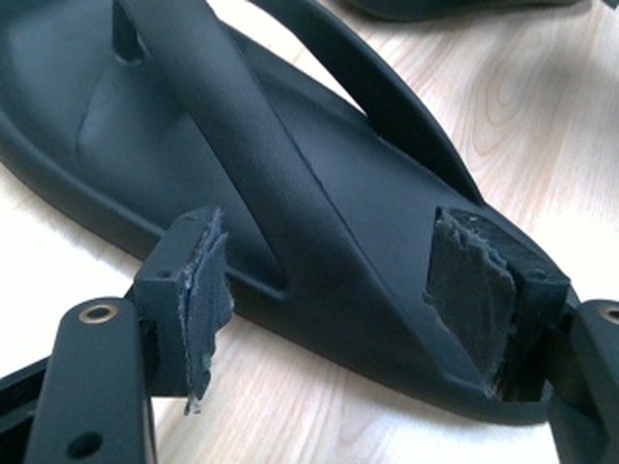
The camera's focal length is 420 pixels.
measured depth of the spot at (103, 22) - 17.3 cm
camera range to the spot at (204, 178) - 15.2 cm
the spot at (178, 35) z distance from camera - 12.8 cm
